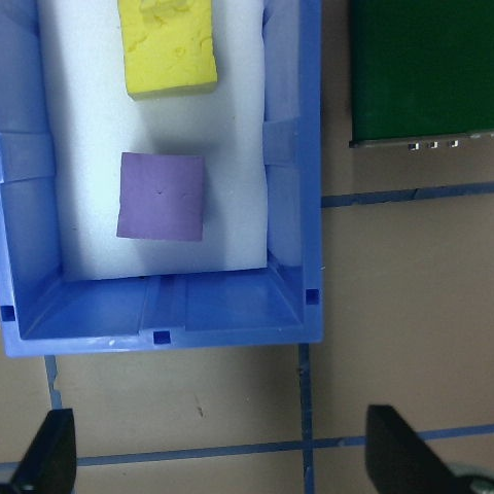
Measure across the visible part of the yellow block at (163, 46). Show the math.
Physical span ≈ 5.8 cm
Edge pixels: (124, 49), (212, 43)
Apparent span = sqrt((212 - 124)^2 + (49 - 43)^2) = 88 px
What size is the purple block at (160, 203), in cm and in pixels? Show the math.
Physical span ≈ 6.0 cm
Edge pixels: (159, 240), (163, 155)
Apparent span = sqrt((163 - 159)^2 + (240 - 155)^2) = 85 px
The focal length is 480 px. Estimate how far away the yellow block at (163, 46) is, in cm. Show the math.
Depth = focal length * physical span / apparent span = 480 * 5.8 / 88 = 31.6 cm
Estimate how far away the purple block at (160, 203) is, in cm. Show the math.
Depth = focal length * physical span / apparent span = 480 * 6.0 / 85 = 33.9 cm
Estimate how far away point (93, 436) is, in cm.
47.0
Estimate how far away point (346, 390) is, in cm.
45.6
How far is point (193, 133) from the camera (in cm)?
37.9
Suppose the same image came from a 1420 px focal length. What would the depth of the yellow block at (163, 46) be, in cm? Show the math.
Depth = focal length * physical span / apparent span = 1420 * 5.8 / 88 = 93.6 cm
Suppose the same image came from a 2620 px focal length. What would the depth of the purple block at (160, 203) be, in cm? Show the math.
Depth = focal length * physical span / apparent span = 2620 * 6.0 / 85 = 184.9 cm
